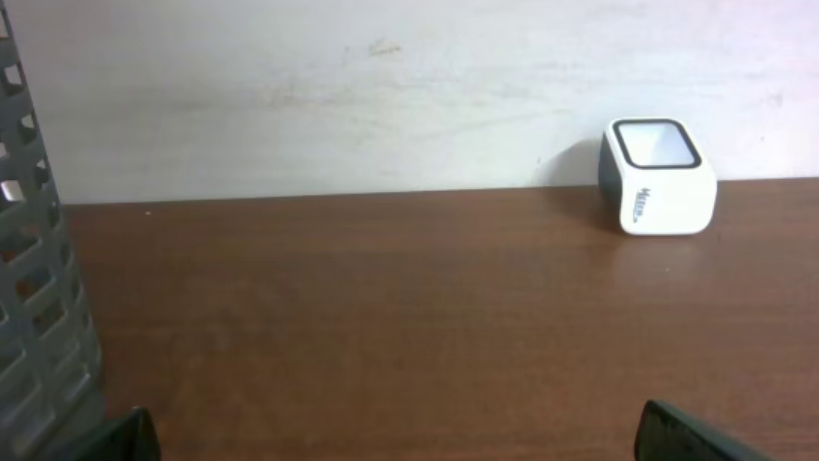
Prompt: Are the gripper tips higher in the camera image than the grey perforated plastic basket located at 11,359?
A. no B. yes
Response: A

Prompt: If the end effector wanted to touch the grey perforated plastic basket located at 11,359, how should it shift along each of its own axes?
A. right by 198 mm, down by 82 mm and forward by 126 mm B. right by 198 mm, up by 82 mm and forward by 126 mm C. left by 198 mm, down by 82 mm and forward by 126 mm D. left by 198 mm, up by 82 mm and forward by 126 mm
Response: C

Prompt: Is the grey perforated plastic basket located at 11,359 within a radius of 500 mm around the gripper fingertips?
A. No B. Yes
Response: B

